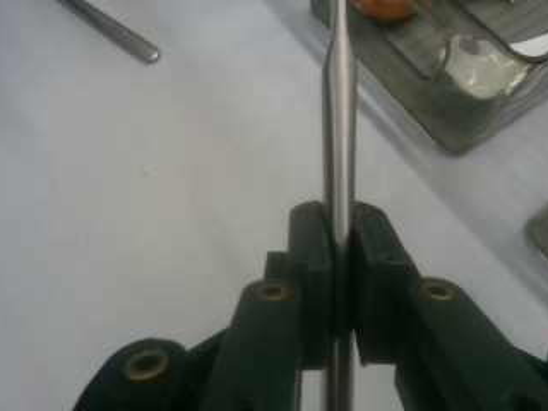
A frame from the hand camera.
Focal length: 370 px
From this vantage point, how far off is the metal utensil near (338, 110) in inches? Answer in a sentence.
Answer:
The depth is 3.4 inches.
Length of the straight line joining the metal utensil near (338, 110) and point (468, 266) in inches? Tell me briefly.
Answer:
roughly 5.6 inches
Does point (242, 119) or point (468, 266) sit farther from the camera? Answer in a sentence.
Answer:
Point (242, 119) is the farther one.
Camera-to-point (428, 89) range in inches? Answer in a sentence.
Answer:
Point (428, 89) sits about 7.6 inches away.
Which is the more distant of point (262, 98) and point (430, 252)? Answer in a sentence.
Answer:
I think point (262, 98).
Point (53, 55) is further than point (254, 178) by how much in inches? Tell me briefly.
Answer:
by 1.6 inches
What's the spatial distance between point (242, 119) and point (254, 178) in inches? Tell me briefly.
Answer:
Just about 1.6 inches.
